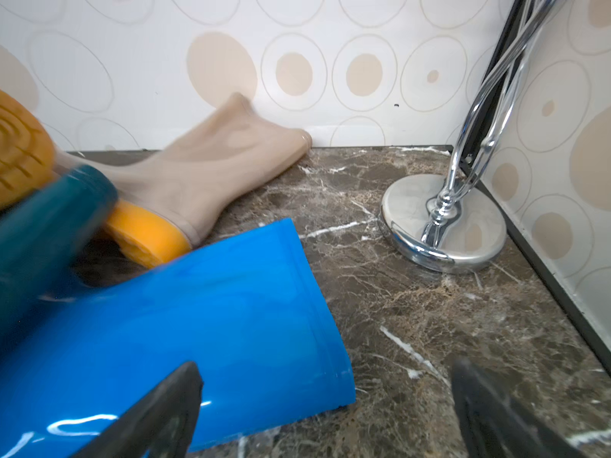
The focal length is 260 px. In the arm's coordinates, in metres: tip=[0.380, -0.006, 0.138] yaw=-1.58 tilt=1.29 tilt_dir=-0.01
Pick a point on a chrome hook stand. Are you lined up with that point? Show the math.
Chrome hook stand: at (444, 223)
Going straight down, the gripper lands at: (323, 443)
Offset right in the picture ≈ 0.135 m
Offset up in the picture ≈ 0.185 m
Picture right, in the arm's axes = (cos(yaw), sin(yaw)) = (cos(-1.58), sin(-1.58)) = (-0.009, -1.000)
Picture up, in the arm's axes = (-sin(yaw), cos(yaw)) = (1.000, -0.009)
Move = offset right × picture right + offset up × picture up = 0.135 × (-0.009, -1.000) + 0.185 × (1.000, -0.009) = (0.184, -0.137) m
Goal = tip + move = (0.380, -0.006) + (0.184, -0.137) = (0.564, -0.143) m
Distance to move = √(0.184² + (-0.137)²) = 0.229 m
Lined up (within 0.02 m)? 0.229 ≥ 0.02, so no
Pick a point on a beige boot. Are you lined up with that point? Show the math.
Beige boot: at (177, 188)
Going straight down, the gripper lands at: (323, 443)
Offset right in the picture ≈ -0.170 m
Offset up in the picture ≈ 0.203 m
Picture right, in the arm's axes = (cos(yaw), sin(yaw)) = (cos(-1.58), sin(-1.58)) = (-0.009, -1.000)
Picture up, in the arm's axes = (-sin(yaw), cos(yaw)) = (1.000, -0.009)
Move = offset right × picture right + offset up × picture up = -0.170 × (-0.009, -1.000) + 0.203 × (1.000, -0.009) = (0.205, 0.168) m
Goal = tip + move = (0.380, -0.006) + (0.205, 0.168) = (0.585, 0.162) m
Distance to move = √(0.205² + 0.168²) = 0.265 m
Lined up (within 0.02 m)? 0.265 ≥ 0.02, so no
